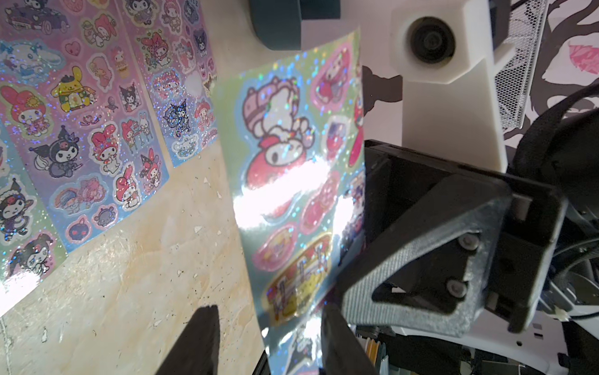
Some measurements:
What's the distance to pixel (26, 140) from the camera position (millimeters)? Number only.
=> 142
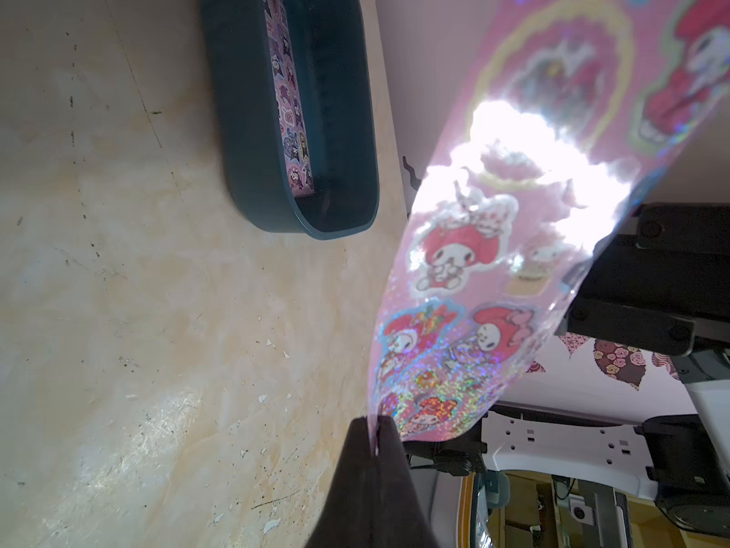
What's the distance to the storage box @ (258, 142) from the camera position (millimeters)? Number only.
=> 205
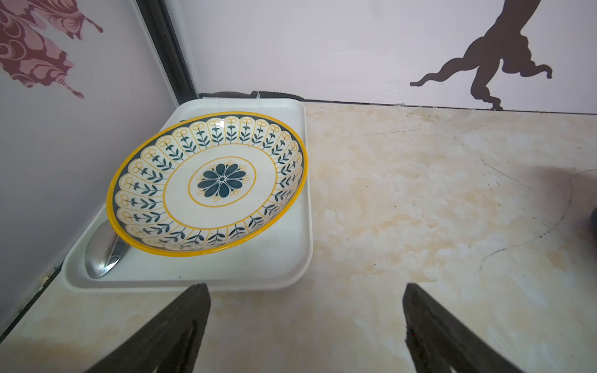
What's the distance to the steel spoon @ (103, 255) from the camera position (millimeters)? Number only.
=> 189
